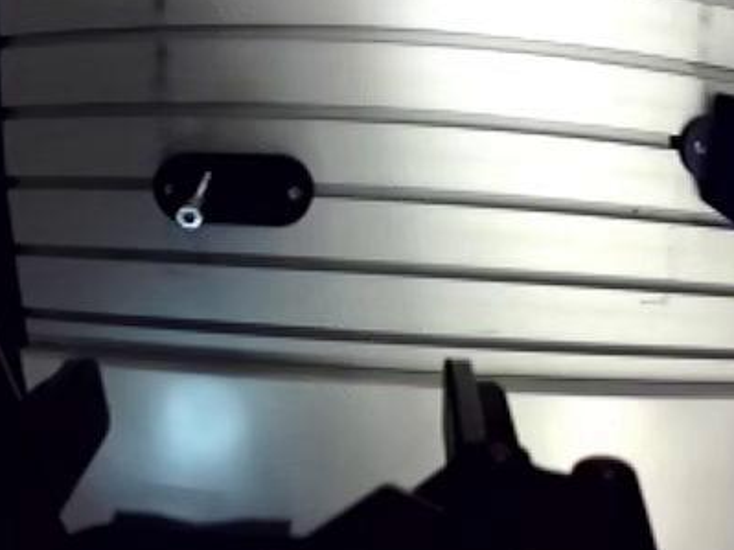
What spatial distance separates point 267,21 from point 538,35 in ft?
0.541

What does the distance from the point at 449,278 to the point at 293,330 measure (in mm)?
113

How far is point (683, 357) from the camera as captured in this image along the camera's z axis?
1.565 feet

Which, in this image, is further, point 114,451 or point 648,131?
point 114,451

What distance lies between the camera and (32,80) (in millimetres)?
427

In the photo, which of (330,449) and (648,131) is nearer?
(648,131)

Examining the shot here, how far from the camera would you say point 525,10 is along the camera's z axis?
0.399m

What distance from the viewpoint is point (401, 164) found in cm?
43.9

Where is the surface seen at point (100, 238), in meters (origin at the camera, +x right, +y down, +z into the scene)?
(-0.185, -0.026, 0.465)

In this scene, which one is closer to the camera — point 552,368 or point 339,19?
point 339,19

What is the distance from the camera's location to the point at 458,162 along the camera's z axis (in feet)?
1.431

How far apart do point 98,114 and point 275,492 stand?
11.91 inches

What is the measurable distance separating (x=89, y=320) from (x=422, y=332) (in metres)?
0.243

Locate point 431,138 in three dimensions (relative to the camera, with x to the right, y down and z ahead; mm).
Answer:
(40, -85, 432)

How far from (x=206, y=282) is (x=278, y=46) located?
165mm

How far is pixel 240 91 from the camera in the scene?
16.77 inches

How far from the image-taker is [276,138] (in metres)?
0.436

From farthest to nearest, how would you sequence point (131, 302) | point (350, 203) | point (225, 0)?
point (131, 302) → point (350, 203) → point (225, 0)

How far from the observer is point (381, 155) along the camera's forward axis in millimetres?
437

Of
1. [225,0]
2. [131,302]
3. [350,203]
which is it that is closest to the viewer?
[225,0]

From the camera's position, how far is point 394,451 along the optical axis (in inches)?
19.70

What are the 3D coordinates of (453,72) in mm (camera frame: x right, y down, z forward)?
(52, -124, 416)

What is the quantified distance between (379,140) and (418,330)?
0.131 m
